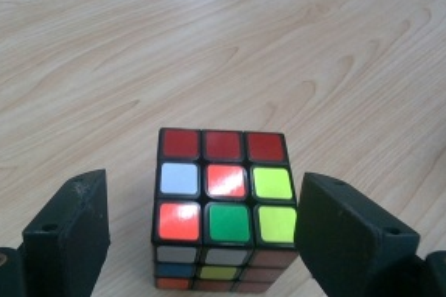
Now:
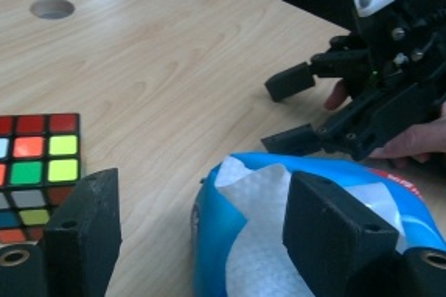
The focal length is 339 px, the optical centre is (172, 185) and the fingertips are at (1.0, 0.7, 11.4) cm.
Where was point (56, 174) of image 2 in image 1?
[270, 230]
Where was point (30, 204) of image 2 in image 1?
[222, 262]
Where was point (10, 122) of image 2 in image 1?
[195, 138]
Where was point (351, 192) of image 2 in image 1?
out of view
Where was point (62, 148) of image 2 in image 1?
[272, 188]
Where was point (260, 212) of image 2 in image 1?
out of view
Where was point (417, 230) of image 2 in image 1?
out of view
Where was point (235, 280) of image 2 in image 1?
out of view
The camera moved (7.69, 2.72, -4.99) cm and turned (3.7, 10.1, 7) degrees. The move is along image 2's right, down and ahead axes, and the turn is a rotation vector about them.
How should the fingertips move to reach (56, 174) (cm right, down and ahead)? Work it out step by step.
Same point in image 1: (270, 230)
Lens distortion: small
With the camera's turn undone = (270, 230) rotated by (-3.7, -10.1, -7) degrees = (214, 242)
Parallax in x = 214 - 56 = 158 px
Pixels from centre = 214 - 172 = 42 px
Depth = (focal length × move right - pixels from centre × move ahead) / parallax = (339 × 7.69 - 42 × (-4.99)) / 158 = (2606.91 - (-209.58)) / 158 = 2816.49 / 158 = 17.8 cm
Right of the camera = (x - centre x) × depth / focal length = (56 - 172) × 17.8 / 339 = -6.1 cm
Down from the camera = (y - centre y) × depth / focal length = (174 - 185) × 17.8 / 339 = -0.6 cm
From the fingertips = (right, down, depth) - fingertips = (-6.1, -0.6, 17.8) - (1.0, 0.7, 11.4) = (-7.1, -1.3, 6.4) cm
Between the fingers? no
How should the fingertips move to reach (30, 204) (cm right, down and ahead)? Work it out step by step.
Same point in image 1: (222, 262)
Lens distortion: small
With the camera's turn undone = (222, 262) rotated by (-3.7, -10.1, -7) degrees = (173, 281)
Parallax in x = 173 - 30 = 143 px
Pixels from centre = 173 - 172 = 1 px
Depth = (focal length × move right - pixels from centre × move ahead) / parallax = (339 × 7.69 - 1 × (-4.99)) / 143 = (2606.91 - (-4.99)) / 143 = 2611.9 / 143 = 18.3 cm
Right of the camera = (x - centre x) × depth / focal length = (30 - 172) × 18.3 / 339 = -7.7 cm
Down from the camera = (y - centre y) × depth / focal length = (204 - 185) × 18.3 / 339 = 1.0 cm
From the fingertips = (right, down, depth) - fingertips = (-7.7, 1.0, 18.3) - (1.0, 0.7, 11.4) = (-8.7, 0.3, 6.9) cm
Between the fingers? no
